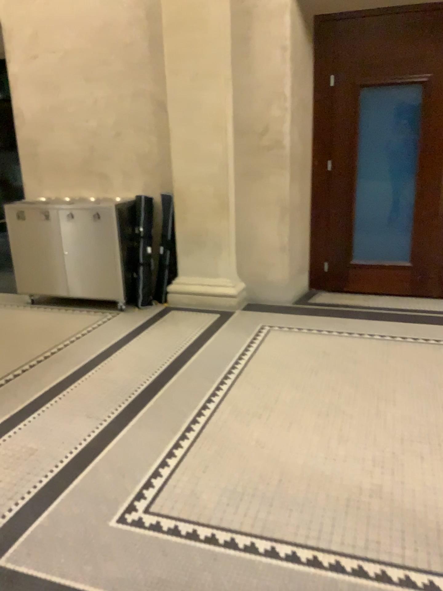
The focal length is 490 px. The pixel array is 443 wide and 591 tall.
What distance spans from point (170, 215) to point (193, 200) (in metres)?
0.34

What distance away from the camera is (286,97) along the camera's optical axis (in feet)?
14.2

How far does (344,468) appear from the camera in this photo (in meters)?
2.31

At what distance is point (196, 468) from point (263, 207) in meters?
2.78

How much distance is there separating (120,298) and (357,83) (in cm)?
297

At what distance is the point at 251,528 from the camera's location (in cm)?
196

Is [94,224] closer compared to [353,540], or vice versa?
[353,540]

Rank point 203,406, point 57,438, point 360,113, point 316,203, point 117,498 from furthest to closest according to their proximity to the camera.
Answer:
point 316,203
point 360,113
point 203,406
point 57,438
point 117,498

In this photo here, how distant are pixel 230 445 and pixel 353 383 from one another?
3.33ft

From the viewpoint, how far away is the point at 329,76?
15.0ft

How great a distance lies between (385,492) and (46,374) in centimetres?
232

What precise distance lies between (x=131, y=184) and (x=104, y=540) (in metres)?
3.70

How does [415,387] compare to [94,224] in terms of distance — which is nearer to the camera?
[415,387]

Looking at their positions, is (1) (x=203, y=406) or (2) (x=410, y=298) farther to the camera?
(2) (x=410, y=298)

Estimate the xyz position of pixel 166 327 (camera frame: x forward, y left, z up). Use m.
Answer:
(4.22, 0.46, -0.33)

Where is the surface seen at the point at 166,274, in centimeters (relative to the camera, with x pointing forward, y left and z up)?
(491, 54, 14)

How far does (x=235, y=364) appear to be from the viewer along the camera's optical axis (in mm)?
3477

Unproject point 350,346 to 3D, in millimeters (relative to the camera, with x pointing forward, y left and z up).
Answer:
(3715, -978, -430)

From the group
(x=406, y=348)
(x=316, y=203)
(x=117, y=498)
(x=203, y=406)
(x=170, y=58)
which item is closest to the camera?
(x=117, y=498)

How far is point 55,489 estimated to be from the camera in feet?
7.27

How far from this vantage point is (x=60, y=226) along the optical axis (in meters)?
4.62

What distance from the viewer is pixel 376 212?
4.74m

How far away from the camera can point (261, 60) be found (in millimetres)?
4188
